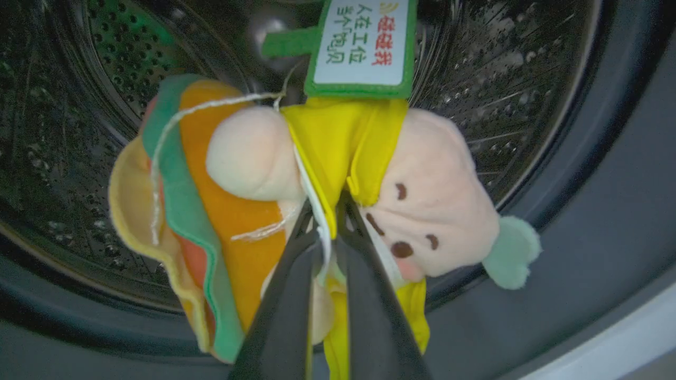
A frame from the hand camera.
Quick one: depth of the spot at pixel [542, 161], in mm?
137 mm

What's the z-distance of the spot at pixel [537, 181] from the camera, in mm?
141 mm

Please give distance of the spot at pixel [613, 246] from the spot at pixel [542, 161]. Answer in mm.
52 mm

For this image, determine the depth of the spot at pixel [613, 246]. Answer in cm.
11.6 cm

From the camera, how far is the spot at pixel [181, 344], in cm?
17.5 cm

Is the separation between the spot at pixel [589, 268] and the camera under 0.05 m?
no

